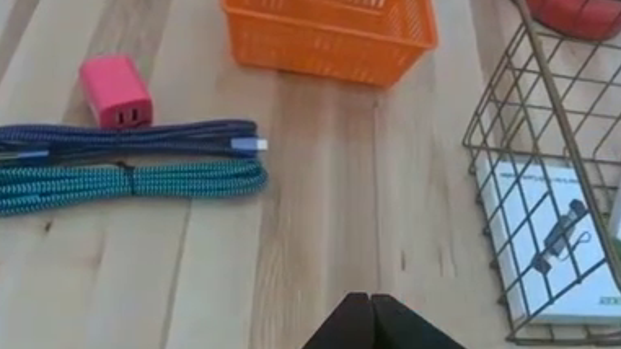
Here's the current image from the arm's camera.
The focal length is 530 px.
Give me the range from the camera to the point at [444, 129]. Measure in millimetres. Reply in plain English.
Maybe 416mm.

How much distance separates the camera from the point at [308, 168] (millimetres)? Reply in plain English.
368mm.

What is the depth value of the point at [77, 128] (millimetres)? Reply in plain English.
I'd estimate 327mm.

